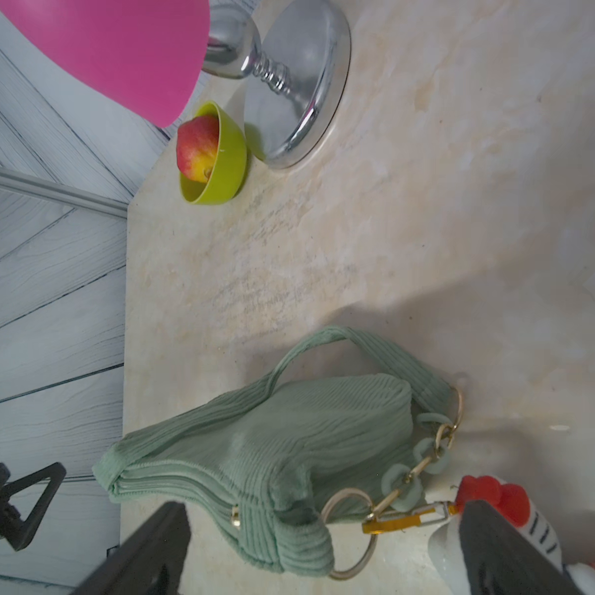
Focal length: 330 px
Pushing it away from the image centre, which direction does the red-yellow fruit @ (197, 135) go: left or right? left
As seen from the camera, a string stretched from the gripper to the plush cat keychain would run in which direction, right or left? right
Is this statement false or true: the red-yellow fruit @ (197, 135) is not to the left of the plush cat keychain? false
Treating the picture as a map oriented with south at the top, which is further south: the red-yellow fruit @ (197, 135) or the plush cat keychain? the red-yellow fruit
